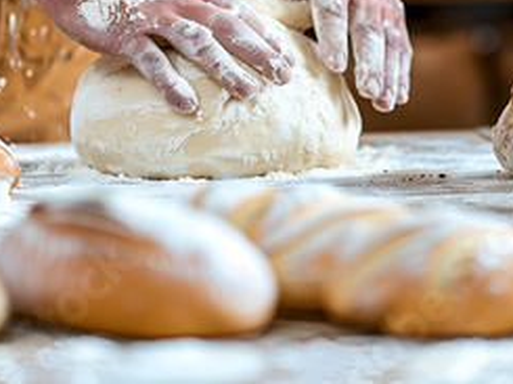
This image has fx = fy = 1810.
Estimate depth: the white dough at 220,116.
50.3 inches.
